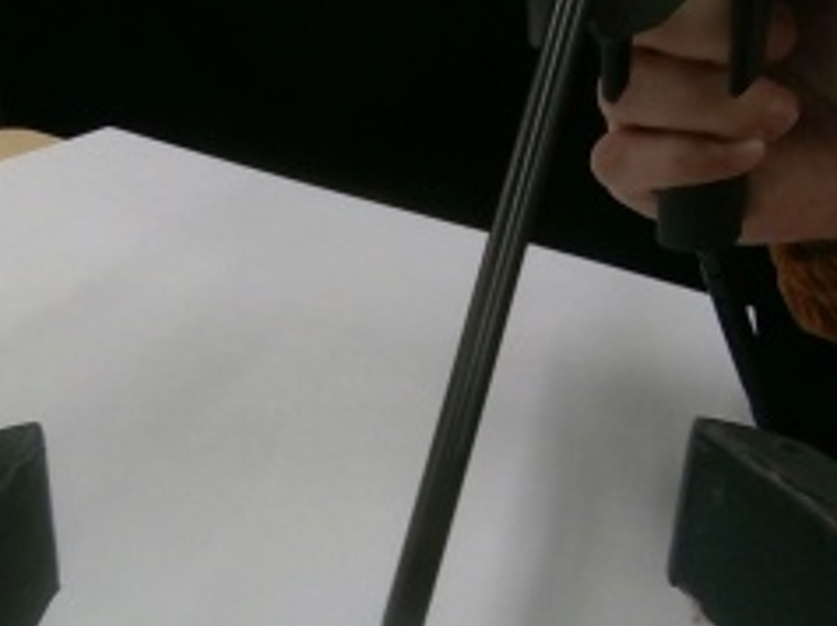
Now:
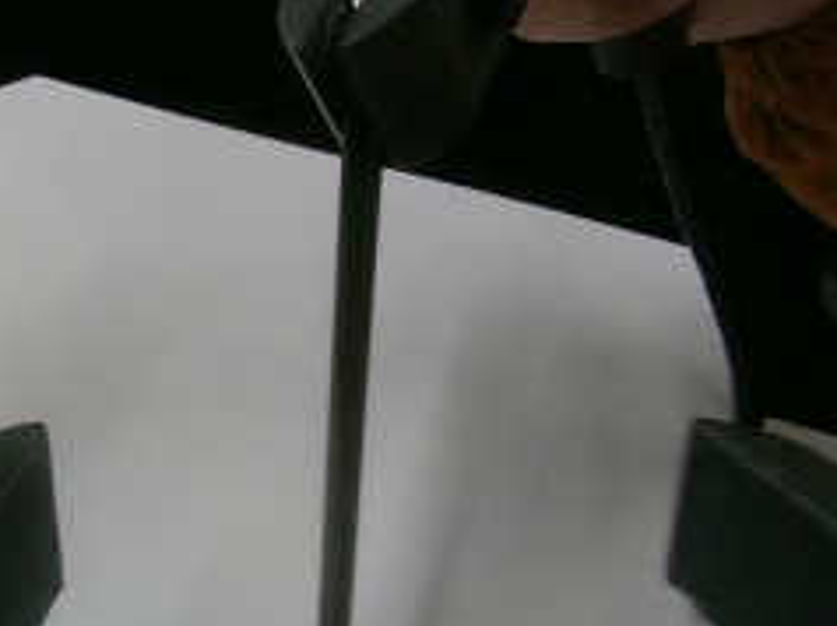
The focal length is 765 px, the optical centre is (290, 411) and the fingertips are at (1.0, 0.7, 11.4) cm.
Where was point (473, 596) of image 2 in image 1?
[498, 604]
